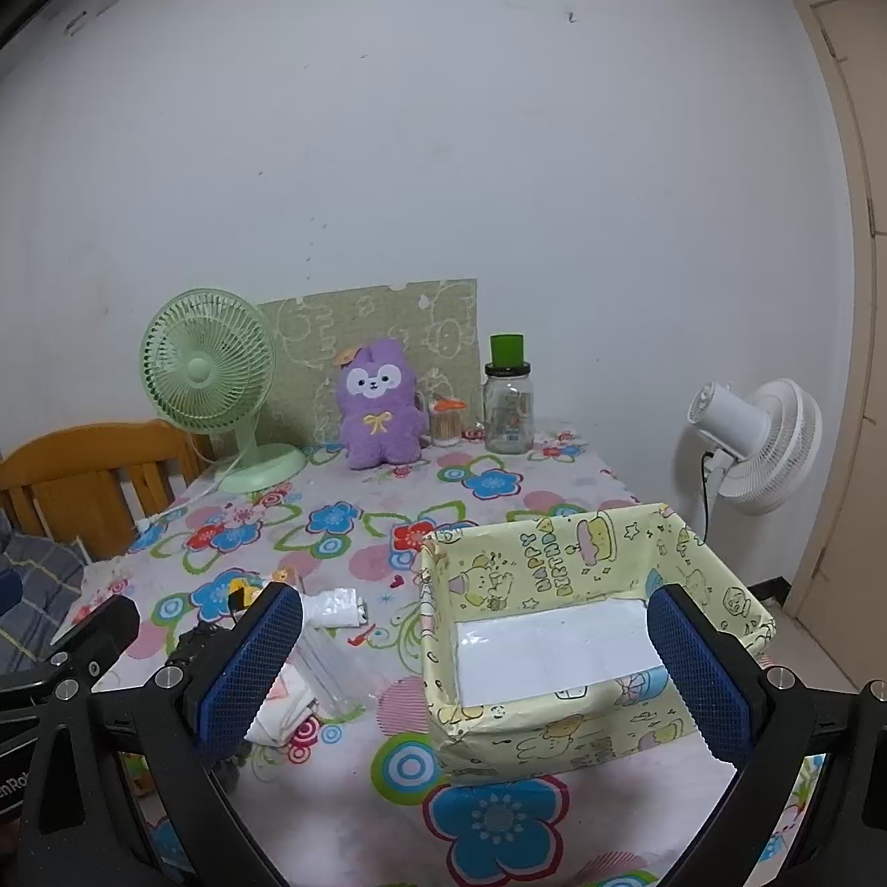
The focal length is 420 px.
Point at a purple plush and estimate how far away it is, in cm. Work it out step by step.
Location: (383, 423)
Edges: (339, 407), (414, 398)
Apparent span = sqrt((414 - 339)^2 + (407 - 398)^2) = 76 px
Real span ≈ 12.5 cm
Depth = focal length * real span / apparent span = 420 * 12.5 / 76 = 69.1 cm
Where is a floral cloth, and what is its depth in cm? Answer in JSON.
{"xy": [357, 802], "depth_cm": 19.3}
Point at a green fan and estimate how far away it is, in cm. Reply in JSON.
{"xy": [205, 352], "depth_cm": 47.6}
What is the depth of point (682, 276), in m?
0.729
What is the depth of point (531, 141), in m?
0.601
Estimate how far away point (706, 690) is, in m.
0.071
